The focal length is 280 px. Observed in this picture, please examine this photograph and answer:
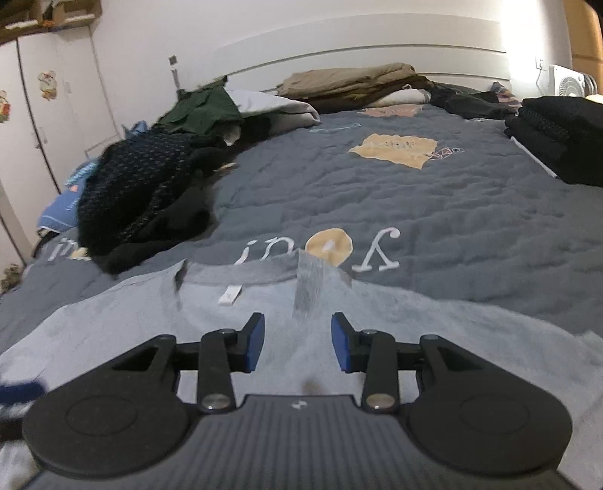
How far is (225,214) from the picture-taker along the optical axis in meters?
0.432

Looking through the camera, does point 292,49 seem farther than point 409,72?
Yes

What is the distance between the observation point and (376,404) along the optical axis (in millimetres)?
55

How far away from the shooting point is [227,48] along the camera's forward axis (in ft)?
4.312

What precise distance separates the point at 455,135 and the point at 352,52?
92.7cm

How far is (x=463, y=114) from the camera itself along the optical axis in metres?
0.797

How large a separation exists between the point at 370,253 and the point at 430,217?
0.364 feet

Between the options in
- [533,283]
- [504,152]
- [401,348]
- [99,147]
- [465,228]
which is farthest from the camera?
[99,147]

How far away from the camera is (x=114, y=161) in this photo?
1.249 feet

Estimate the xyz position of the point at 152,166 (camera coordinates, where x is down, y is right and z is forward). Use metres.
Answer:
(-0.142, -0.242, 0.403)

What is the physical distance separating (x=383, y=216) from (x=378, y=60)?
1283 mm

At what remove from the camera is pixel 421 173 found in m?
0.458

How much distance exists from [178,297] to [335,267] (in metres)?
0.170

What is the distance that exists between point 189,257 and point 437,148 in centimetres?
56.1

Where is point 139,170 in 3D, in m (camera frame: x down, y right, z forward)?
(-0.134, -0.262, 0.396)

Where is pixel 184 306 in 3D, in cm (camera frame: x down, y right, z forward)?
(5.6, -11.7, 26.9)

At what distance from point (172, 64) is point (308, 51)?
0.993m

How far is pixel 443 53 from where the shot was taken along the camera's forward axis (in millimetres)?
1036

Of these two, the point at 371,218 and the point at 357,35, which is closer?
the point at 371,218

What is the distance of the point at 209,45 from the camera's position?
1.357 m

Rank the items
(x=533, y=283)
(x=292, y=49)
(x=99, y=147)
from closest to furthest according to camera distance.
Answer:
(x=533, y=283)
(x=292, y=49)
(x=99, y=147)

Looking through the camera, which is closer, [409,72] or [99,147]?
[409,72]

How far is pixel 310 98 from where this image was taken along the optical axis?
3.460ft
